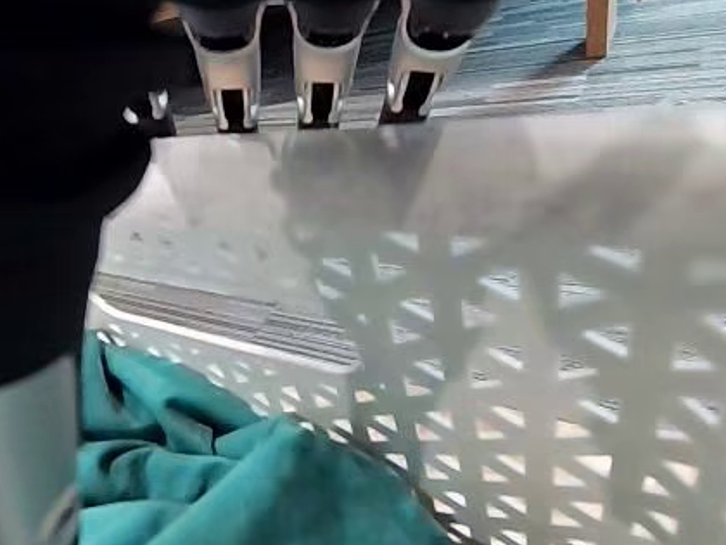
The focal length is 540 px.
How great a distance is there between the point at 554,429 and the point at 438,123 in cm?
8.4

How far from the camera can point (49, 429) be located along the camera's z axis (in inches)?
2.68

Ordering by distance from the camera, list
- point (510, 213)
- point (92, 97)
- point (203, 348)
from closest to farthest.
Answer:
point (92, 97) → point (510, 213) → point (203, 348)

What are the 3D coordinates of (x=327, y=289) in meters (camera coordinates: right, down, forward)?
(-0.009, 0.005, 0.141)

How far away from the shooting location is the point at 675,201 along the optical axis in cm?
9.0

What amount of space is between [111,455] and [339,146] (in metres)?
0.15

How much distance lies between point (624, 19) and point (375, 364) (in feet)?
3.13

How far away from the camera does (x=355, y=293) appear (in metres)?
0.14

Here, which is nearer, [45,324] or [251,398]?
[45,324]

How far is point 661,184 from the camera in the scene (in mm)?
89

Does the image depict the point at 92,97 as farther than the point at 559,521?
No

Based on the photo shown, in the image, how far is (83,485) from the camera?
0.594 ft

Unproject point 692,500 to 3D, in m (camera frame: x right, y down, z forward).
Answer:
(0.075, 0.052, 0.130)

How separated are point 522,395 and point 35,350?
0.11 meters

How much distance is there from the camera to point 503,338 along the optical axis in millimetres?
124

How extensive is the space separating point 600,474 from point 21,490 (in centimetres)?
13.0

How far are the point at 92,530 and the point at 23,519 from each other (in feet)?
0.31

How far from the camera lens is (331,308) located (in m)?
0.14

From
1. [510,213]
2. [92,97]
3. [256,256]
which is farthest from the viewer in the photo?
[256,256]

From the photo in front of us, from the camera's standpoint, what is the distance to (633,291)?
0.349 feet

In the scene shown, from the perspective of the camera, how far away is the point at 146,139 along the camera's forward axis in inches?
2.46

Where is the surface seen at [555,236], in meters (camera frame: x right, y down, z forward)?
(0.035, -0.006, 0.102)
